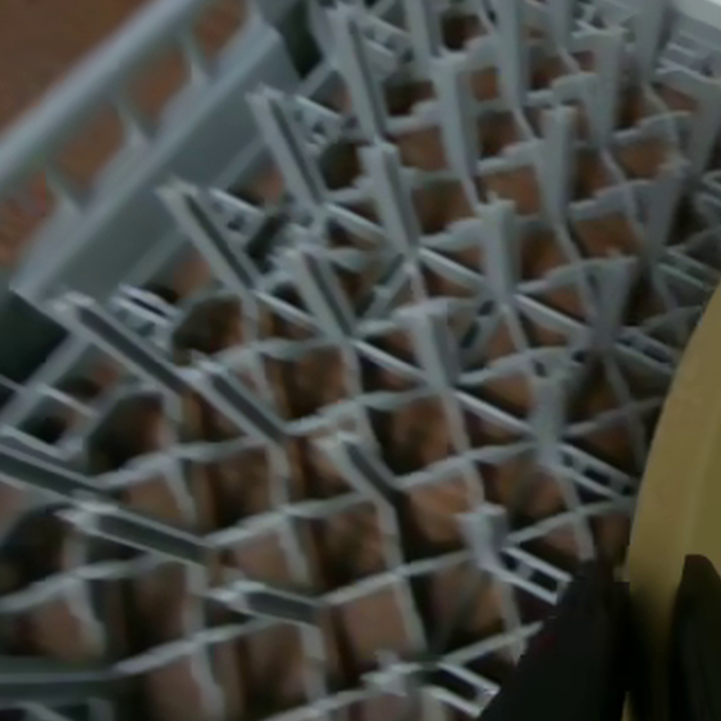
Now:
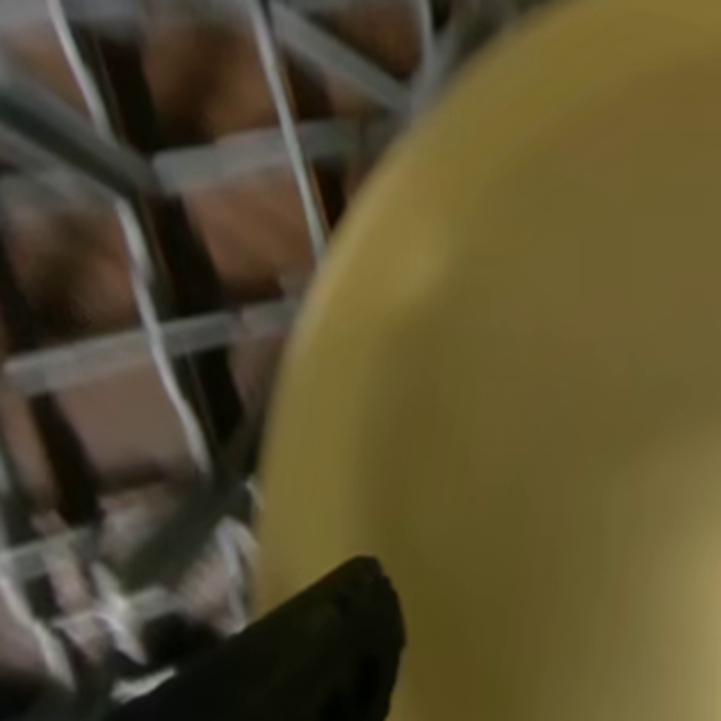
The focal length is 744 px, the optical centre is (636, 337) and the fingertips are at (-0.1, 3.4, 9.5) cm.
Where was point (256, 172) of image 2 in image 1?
[443, 475]
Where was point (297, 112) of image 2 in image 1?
[470, 444]
